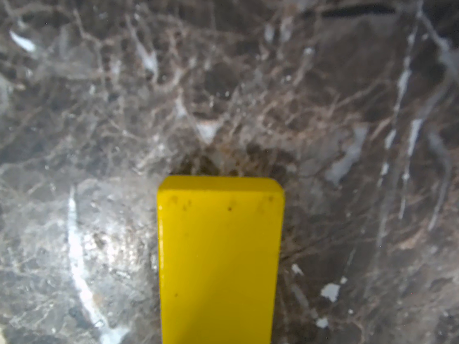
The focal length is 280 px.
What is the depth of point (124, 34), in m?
0.067
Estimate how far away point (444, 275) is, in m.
0.083
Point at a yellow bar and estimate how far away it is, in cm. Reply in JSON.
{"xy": [219, 215], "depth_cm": 6.5}
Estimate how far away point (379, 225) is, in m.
0.079
